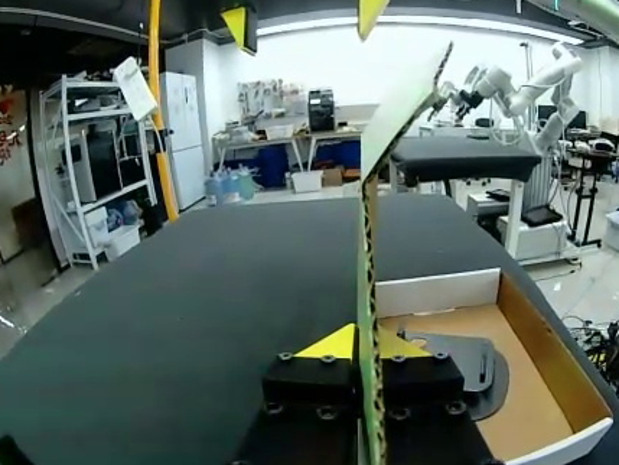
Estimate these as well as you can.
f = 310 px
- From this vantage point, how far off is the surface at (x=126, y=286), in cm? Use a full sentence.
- The z-distance from the camera to the surface at (x=126, y=286) is 41.2 centimetres.
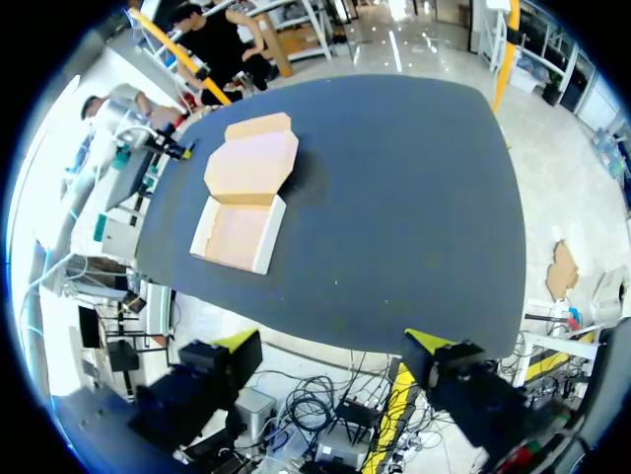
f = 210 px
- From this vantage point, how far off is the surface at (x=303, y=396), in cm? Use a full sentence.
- The z-distance from the camera to the surface at (x=303, y=396) is 89.8 centimetres.
